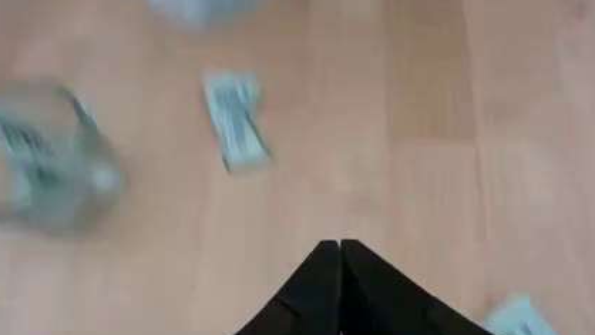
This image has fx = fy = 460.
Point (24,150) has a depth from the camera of 21.8 cm.
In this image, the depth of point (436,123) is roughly 25.0 cm.
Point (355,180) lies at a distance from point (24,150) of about 16.4 cm.
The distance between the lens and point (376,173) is 24.1 cm.
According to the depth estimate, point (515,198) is 23.1 cm from the camera.
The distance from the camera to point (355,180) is 24.0 cm.
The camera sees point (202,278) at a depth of 22.5 cm.
